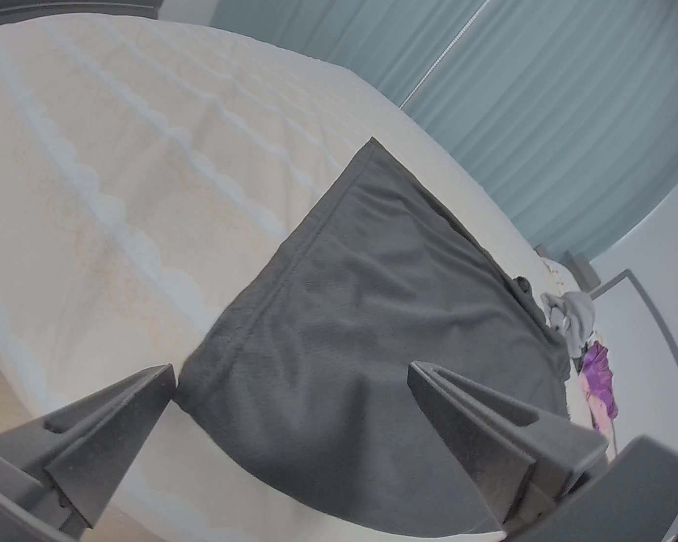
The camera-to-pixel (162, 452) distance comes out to 7 cm.
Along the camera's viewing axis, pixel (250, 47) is 38 cm out.
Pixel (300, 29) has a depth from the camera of 118 cm.
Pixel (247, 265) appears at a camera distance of 13 cm.
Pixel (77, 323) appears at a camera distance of 7 cm.
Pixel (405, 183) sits 35 cm from the camera.
